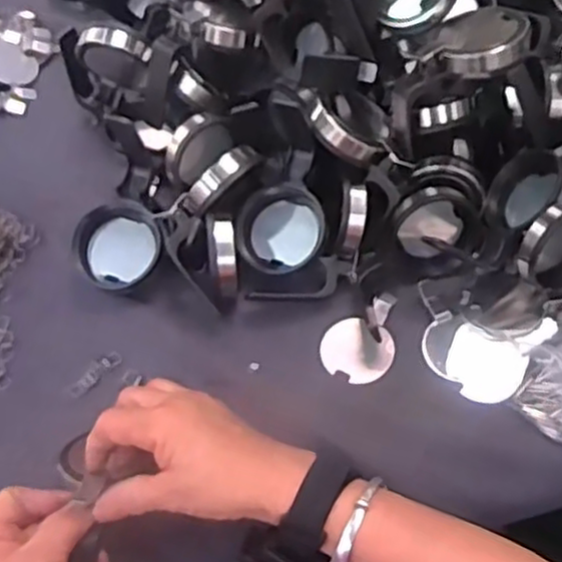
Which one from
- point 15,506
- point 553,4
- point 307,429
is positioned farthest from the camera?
point 553,4

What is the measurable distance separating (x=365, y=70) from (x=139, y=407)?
30.7 cm

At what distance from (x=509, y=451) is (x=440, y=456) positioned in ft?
0.16

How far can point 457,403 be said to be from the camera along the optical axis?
0.53m

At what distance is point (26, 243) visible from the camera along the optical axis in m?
0.63

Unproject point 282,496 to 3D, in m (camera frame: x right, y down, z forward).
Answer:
(0.001, 0.121, 0.401)

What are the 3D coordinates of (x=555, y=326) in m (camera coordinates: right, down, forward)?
(0.207, 0.034, 0.538)

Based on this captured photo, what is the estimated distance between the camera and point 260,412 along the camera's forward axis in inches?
21.27

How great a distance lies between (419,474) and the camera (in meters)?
0.53

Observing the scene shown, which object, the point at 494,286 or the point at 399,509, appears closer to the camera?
the point at 399,509

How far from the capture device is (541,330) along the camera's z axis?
54.0cm

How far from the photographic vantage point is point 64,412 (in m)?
0.53

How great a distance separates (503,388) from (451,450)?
0.06 metres

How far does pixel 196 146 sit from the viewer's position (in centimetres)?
62.5

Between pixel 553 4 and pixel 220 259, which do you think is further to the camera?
pixel 553 4

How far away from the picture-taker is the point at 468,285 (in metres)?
0.58

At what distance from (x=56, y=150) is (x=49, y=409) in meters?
0.29

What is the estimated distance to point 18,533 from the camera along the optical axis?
0.43 metres

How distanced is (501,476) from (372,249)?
203 mm

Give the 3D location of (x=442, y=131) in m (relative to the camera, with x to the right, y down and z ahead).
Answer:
(0.128, -0.117, 0.583)

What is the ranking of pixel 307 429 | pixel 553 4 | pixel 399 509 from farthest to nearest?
pixel 553 4 → pixel 307 429 → pixel 399 509

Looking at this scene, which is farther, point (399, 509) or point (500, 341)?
point (500, 341)

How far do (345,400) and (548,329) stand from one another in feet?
0.53
